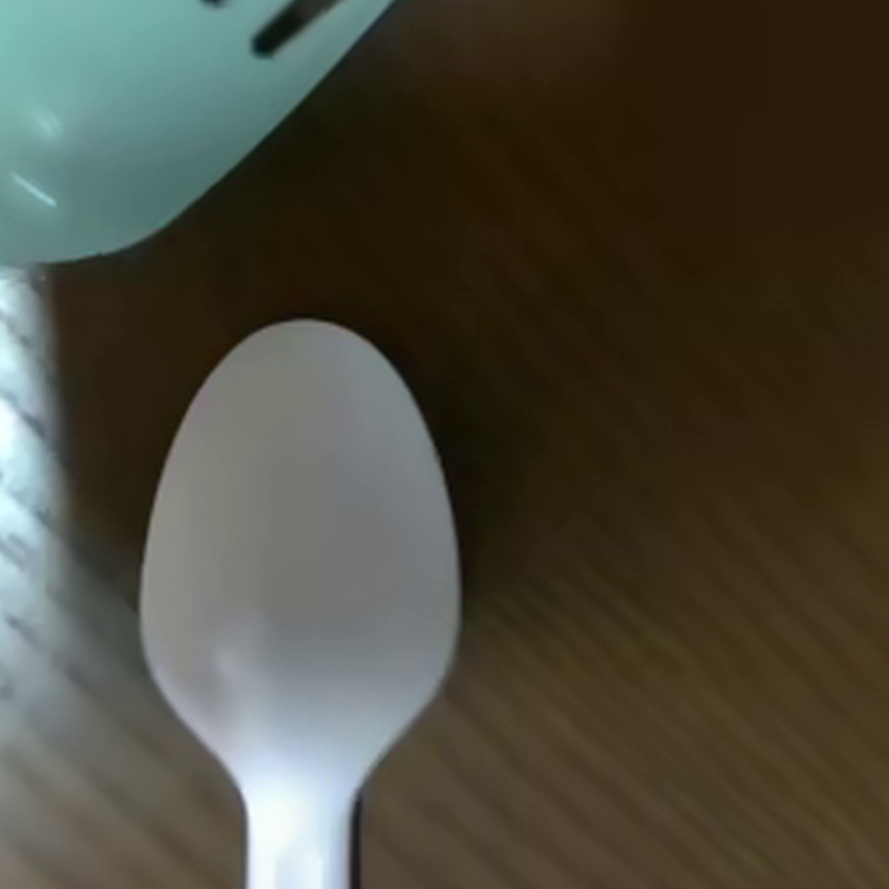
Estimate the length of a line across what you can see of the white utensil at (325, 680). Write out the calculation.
True size: about 3.2 cm
Opposite edges: (159, 680), (439, 680)
Apparent size = 439 - 159 = 280 px
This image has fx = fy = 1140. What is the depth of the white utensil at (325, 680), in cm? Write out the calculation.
Depth = focal length * true size / apparent size = 1140 * 3.2 / 280 = 13.0 cm
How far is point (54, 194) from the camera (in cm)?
10.7
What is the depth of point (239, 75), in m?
0.11
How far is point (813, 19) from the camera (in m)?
0.11
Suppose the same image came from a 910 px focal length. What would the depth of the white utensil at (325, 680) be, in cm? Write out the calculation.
Depth = focal length * true size / apparent size = 910 * 3.2 / 280 = 10.4 cm
